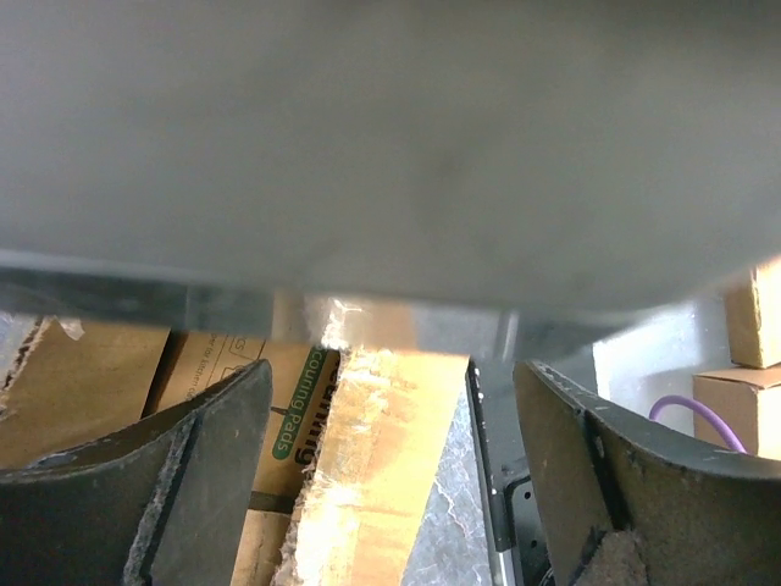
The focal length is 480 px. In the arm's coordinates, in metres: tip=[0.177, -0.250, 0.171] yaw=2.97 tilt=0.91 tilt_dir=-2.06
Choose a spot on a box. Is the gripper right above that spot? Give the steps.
Box: at (745, 396)
Spot straight below the gripper: (297, 315)
Offset right in the picture ≈ 0.374 m
Offset up in the picture ≈ -0.079 m
Picture right, in the arm's axes = (cos(yaw), sin(yaw)) = (cos(2.97), sin(2.97)) = (-0.985, 0.171)
Picture up, in the arm's axes = (-sin(yaw), cos(yaw)) = (-0.171, -0.985)
Move = offset right × picture right + offset up × picture up = 0.374 × (-0.985, 0.171) + (-0.079) × (-0.171, -0.985) = (-0.355, 0.142) m
Target = tip + move = (0.177, -0.250) + (-0.355, 0.142) = (-0.178, -0.108) m
Length of the move = √((-0.355)² + 0.142²) = 0.382 m
Lined up (within 0.02 m)? 0.382 ≥ 0.02, so no
